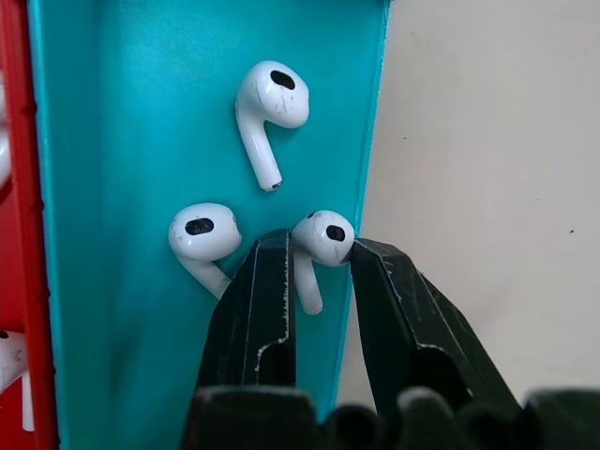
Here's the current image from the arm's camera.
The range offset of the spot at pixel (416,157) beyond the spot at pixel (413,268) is 1.6 in.
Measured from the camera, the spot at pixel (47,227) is 2.5 in away.
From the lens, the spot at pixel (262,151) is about 3.8 in away.
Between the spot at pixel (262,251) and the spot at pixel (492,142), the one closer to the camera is the spot at pixel (262,251).
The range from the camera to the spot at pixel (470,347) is 2.5 in.
